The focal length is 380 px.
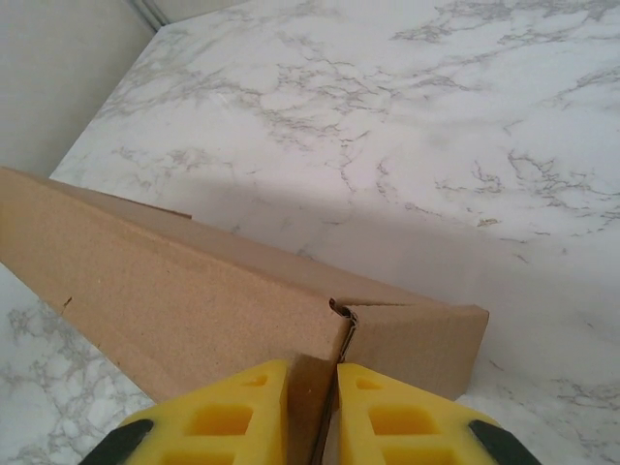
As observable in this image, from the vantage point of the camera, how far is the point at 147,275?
5.36 inches

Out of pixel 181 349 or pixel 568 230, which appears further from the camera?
pixel 568 230

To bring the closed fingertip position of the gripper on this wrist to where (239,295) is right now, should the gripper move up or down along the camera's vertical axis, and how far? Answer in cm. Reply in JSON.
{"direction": "up", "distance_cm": 1.9}

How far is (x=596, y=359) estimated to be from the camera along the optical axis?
199 millimetres

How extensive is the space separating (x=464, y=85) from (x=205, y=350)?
32.5 cm

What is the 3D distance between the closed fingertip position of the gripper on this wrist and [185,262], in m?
0.058

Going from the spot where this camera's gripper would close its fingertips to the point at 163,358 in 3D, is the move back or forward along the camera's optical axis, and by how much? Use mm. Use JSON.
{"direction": "forward", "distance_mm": 35}

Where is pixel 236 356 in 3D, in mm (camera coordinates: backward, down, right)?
(-107, 34, -20)

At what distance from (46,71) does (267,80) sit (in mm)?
455

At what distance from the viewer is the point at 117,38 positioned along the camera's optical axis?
0.759 meters

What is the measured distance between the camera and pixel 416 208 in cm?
29.4

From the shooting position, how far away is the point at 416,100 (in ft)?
1.158

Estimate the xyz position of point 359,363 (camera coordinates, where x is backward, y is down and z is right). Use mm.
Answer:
(-94, 32, 12)

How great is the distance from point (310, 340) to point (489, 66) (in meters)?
0.339

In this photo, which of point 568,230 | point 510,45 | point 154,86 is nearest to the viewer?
point 568,230

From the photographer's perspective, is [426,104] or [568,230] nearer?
[568,230]

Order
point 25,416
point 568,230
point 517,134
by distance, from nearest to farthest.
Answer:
1. point 568,230
2. point 517,134
3. point 25,416

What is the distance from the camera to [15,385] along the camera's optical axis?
401 mm

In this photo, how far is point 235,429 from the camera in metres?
0.072

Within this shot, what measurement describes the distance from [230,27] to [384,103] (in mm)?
388

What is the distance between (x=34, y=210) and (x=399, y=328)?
0.688 feet

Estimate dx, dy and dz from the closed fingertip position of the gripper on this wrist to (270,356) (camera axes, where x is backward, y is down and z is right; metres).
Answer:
(-0.005, -0.005, -0.011)

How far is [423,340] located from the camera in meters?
0.129

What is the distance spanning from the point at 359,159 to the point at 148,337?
259 millimetres

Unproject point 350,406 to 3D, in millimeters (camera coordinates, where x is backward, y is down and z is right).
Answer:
(-69, 31, 7)

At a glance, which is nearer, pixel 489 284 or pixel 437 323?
pixel 437 323

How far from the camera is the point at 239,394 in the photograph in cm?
7.3
